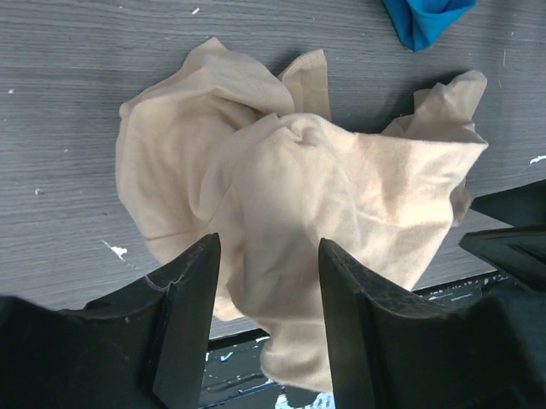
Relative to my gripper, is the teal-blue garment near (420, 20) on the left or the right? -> Right.
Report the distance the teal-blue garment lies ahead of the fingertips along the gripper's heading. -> Roughly 207 millimetres.
